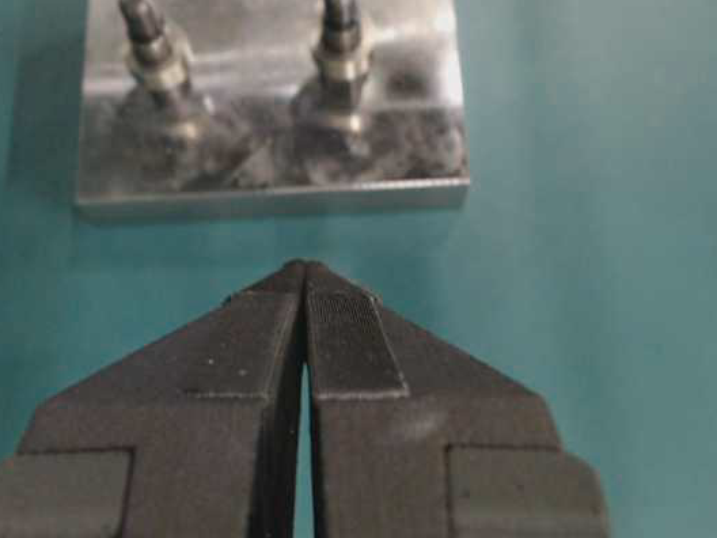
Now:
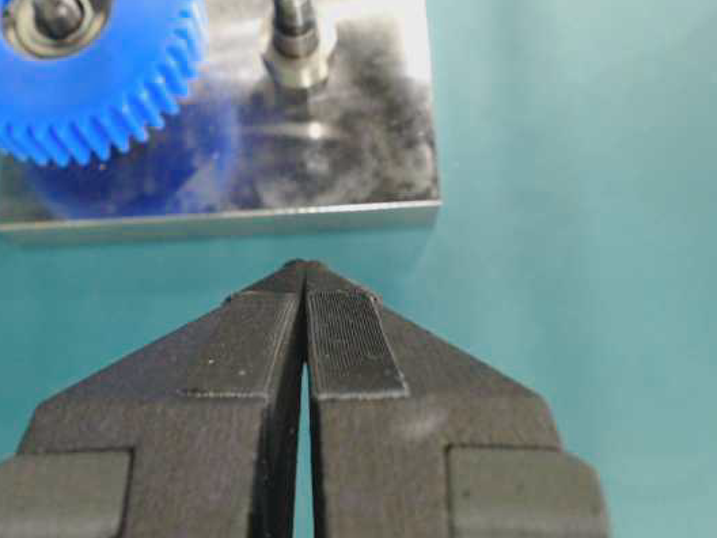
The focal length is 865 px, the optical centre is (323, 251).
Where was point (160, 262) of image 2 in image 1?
[218, 236]
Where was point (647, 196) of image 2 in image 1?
[655, 180]
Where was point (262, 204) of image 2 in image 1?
[310, 181]
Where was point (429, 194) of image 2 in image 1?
[459, 173]
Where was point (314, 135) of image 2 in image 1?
[356, 122]
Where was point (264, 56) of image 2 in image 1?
[313, 51]
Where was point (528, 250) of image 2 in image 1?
[547, 227]
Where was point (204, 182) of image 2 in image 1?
[259, 163]
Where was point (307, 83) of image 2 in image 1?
[351, 76]
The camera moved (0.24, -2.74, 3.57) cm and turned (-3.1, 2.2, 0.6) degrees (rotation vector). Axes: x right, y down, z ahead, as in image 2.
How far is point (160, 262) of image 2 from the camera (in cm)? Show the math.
In image 1: (218, 236)
Lens distortion: small
Corrected for the turn = (218, 236) rotated by (3.1, -2.2, -0.6) degrees = (183, 190)
Disparity in y = 190 − 262 = -72 px
Pixels from centre = 190 − 251 = -61 px
Depth = (focal length × move down − pixels from centre × move ahead) / disparity = (865 × (-2.74) − (-61) × 3.57) / (-72) = (-2370.1 − (-217.77)) / (-72) = -2152.33 / (-72) = 29.9 cm
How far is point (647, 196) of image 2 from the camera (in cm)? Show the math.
In image 1: (655, 180)
Lens distortion: small
Corrected for the turn = (655, 180) rotated by (3.1, -2.2, -0.6) degrees = (618, 131)
Disparity in y = 131 − 196 = -65 px
Pixels from centre = 131 − 251 = -120 px
Depth = (focal length × move down − pixels from centre × move ahead) / disparity = (865 × (-2.74) − (-120) × 3.57) / (-65) = (-2370.1 − (-428.4)) / (-65) = -1941.7 / (-65) = 29.9 cm
